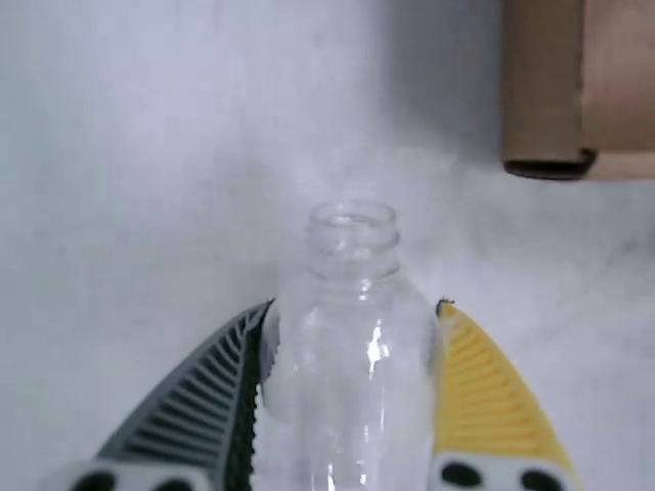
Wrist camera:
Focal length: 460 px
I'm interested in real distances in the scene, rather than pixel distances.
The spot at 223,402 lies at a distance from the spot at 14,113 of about 0.134 m.
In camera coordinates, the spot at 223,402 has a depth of 0.112 m.
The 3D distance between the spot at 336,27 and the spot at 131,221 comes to 0.098 m.
